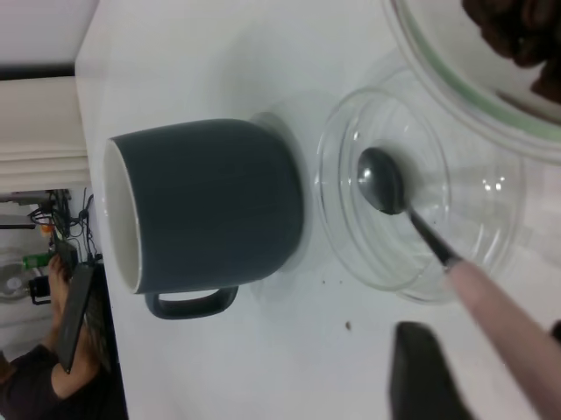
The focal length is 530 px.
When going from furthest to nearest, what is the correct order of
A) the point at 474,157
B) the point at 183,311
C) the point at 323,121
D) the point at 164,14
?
1. the point at 164,14
2. the point at 183,311
3. the point at 323,121
4. the point at 474,157

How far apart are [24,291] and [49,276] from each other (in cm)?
42.6

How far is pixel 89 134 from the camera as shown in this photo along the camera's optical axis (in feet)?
2.584

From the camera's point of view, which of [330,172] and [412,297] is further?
[330,172]

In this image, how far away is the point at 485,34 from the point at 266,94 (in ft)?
0.493

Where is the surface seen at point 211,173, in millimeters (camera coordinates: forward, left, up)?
(251, 30, 19)

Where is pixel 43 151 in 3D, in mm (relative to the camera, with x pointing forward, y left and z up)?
(813, 352, 96)

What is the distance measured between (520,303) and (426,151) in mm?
62

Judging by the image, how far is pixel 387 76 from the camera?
211 millimetres

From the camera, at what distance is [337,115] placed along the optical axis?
0.243 meters

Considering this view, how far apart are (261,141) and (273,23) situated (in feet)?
0.210

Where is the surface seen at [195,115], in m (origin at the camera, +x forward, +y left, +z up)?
(0.401, 0.061, 0.074)

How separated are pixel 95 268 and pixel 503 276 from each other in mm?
1198

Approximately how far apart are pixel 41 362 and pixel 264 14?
1.904 meters

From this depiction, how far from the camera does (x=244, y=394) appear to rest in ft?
1.282

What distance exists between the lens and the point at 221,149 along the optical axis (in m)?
0.260

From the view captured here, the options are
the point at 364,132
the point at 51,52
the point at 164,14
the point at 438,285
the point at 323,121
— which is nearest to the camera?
the point at 438,285

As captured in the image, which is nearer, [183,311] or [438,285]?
[438,285]

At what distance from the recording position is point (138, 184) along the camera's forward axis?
237 mm

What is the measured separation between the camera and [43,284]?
216.9 centimetres

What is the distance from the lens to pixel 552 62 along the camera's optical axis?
0.149m

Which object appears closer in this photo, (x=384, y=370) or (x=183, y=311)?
(x=384, y=370)

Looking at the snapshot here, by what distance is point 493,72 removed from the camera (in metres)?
0.168
